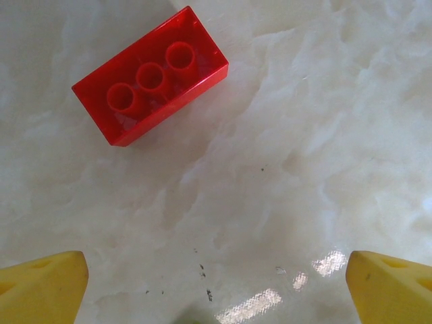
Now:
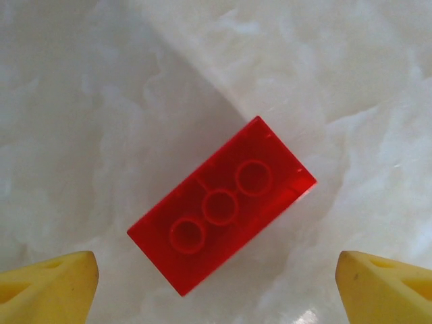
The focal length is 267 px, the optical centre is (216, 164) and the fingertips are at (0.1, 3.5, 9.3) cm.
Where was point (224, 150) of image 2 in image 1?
[158, 31]
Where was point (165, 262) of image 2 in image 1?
[101, 117]
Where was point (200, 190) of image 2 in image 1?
[136, 62]
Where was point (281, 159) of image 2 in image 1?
[203, 43]
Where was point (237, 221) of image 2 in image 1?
[164, 92]
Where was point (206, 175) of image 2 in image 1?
[141, 50]
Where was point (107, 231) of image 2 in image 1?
[59, 106]
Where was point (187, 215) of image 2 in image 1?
[123, 81]
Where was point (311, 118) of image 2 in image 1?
[241, 31]
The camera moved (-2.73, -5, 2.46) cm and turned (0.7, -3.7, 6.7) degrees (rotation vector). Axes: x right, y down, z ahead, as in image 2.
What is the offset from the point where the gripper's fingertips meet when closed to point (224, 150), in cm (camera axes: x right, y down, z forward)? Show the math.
Same point in image 1: (158, 31)
Lens distortion: small
Without the rotation = (158, 31) rotated by (-0.7, 3.7, -6.7) degrees = (162, 43)
Shift in y = 43 − 150 = -107 px
Pixels from centre = 43 − 164 = -121 px
Depth = (focal length × move down − pixels from centre × move ahead) / shift = (267 × (-5) − (-121) × 2.46) / (-107) = (-1335 − (-297.66)) / (-107) = -1037.34 / (-107) = 9.7 cm
Right of the camera = (x − centre x) × depth / focal length = (224 − 216) × 9.7 / 267 = 0.3 cm
Down from the camera = (y − centre y) × depth / focal length = (150 − 164) × 9.7 / 267 = -0.5 cm
From the fingertips = (right, down, depth) − fingertips = (0.3, -0.5, 9.7) − (0.1, 3.5, 9.3) = (0.2, -4.0, 0.4) cm
Between the fingers? no
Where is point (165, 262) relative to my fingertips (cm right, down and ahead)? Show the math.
Same point in image 1: (101, 117)
Lens distortion: small
Without the rotation = (101, 117) rotated by (-0.7, 3.7, -6.7) degrees = (117, 134)
Shift in y = 134 − 262 = -128 px
Pixels from centre = 134 − 164 = -30 px
Depth = (focal length × move down − pixels from centre × move ahead) / shift = (267 × (-5) − (-30) × 2.46) / (-128) = (-1335 − (-73.8)) / (-128) = -1261.2 / (-128) = 9.9 cm
Right of the camera = (x − centre x) × depth / focal length = (165 − 216) × 9.9 / 267 = -1.9 cm
Down from the camera = (y − centre y) × depth / focal length = (262 − 164) × 9.9 / 267 = 3.6 cm
From the fingertips = (right, down, depth) − fingertips = (-1.9, 3.6, 9.9) − (0.1, 3.5, 9.3) = (-2.0, 0.1, 0.6) cm
Between the fingers? yes
